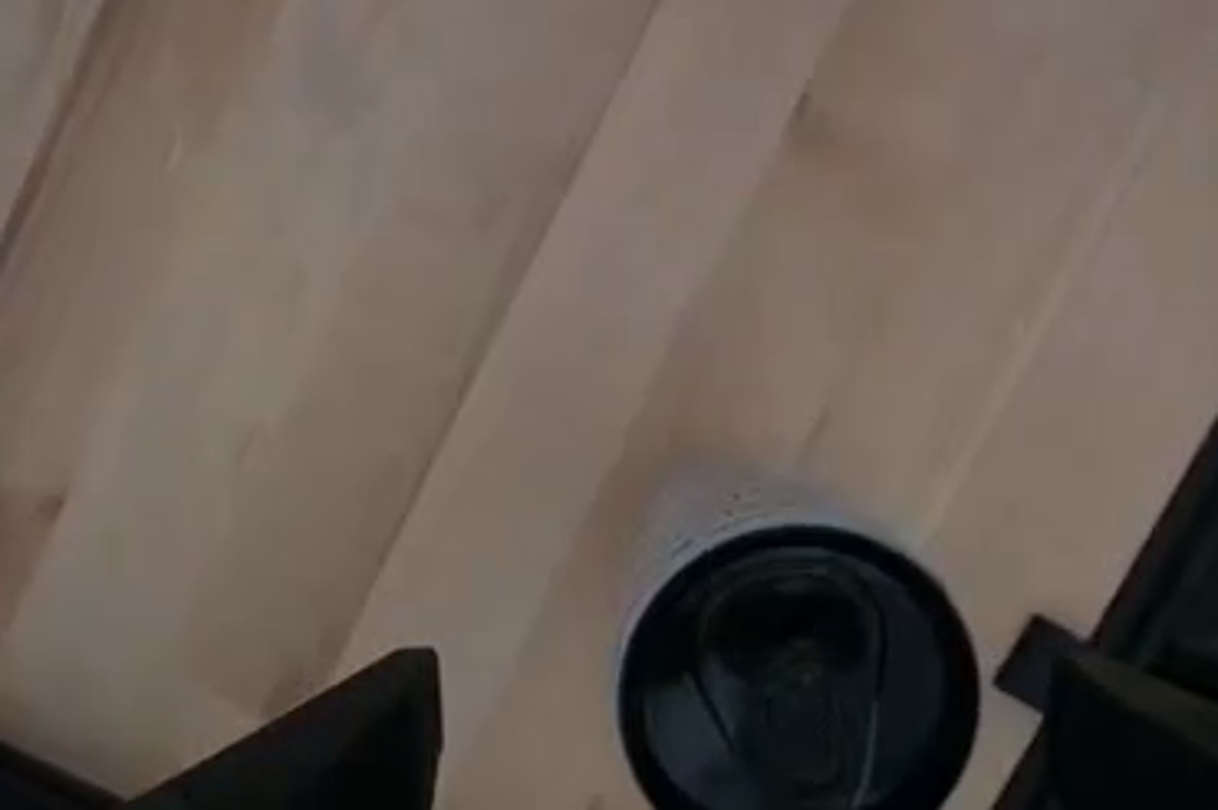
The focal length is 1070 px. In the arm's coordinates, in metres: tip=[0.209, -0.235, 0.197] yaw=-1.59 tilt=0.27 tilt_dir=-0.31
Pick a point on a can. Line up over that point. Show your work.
Can: at (794, 696)
Going straight down, the gripper lands at: (702, 618)
Error right in the image ≈ 0.014 m
Error up in the image ≈ -0.013 m
Image right, in the arm's axes = (cos(yaw), sin(yaw)) = (cos(-1.59), sin(-1.59)) = (-0.019, -1.000)
Image up, in the arm's axes = (-sin(yaw), cos(yaw)) = (1.000, -0.019)
Move = error right × image right + error up × image up = 0.014 × (-0.019, -1.000) + (-0.013) × (1.000, -0.019) = (-0.013, -0.014) m
New position = tip + move = (0.209, -0.235) + (-0.013, -0.014) = (0.196, -0.249) m
Distance to move = √((-0.013)² + (-0.014)²) = 0.019 m
Lined up before the move (within 0.02 m)? 0.019 < 0.02, so yes
